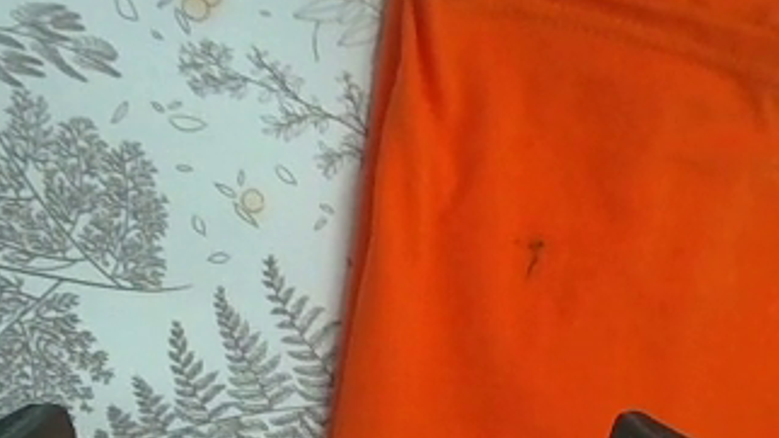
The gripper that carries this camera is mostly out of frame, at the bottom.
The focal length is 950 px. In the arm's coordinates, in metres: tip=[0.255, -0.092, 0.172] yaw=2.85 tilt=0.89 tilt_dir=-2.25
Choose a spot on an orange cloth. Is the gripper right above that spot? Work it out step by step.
Orange cloth: at (637, 114)
Spot straight below the gripper: (122, 336)
Offset right in the image: about 0.182 m
Offset up in the image: about 0.076 m
Image right, in the arm's axes = (cos(yaw), sin(yaw)) = (cos(2.85), sin(2.85)) = (-0.958, 0.287)
Image up, in the arm's axes = (-sin(yaw), cos(yaw)) = (-0.287, -0.958)
Move = offset right * image right + offset up * image up = 0.182 * (-0.958, 0.287) + 0.076 * (-0.287, -0.958) = (-0.196, -0.021) m
Goal = tip + move = (0.255, -0.092) + (-0.196, -0.021) = (0.059, -0.113) m
Distance to move = sqrt((-0.196)^2 + (-0.021)^2) = 0.197 m
Lined up (within 0.02 m)? 0.197 >= 0.02, so no
